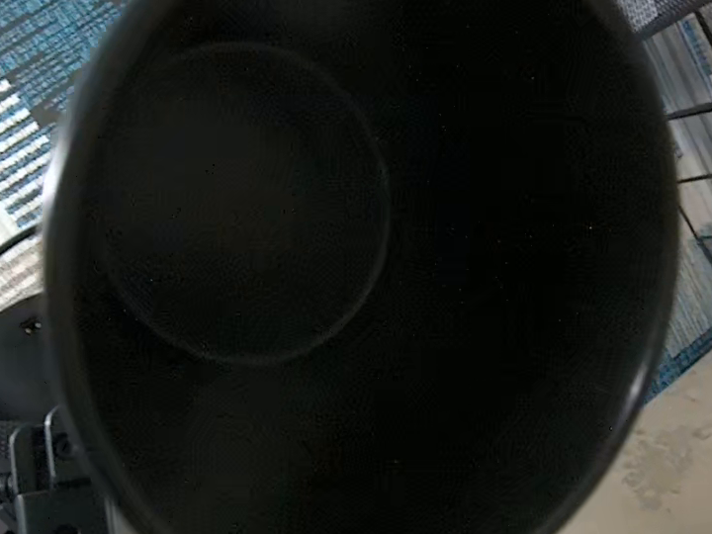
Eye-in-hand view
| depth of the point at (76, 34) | 71.0cm |
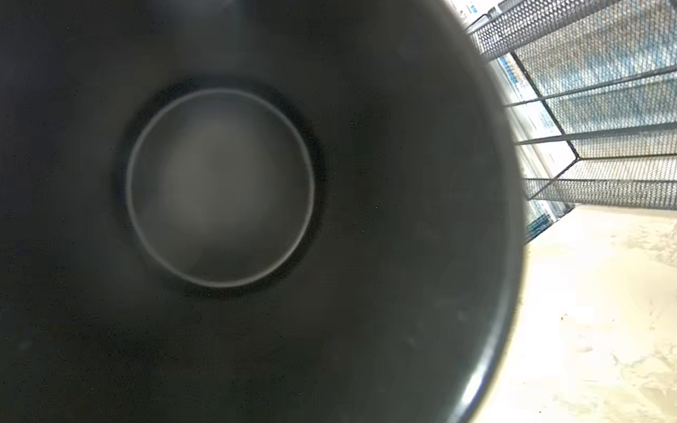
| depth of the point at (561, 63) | 66.1cm |
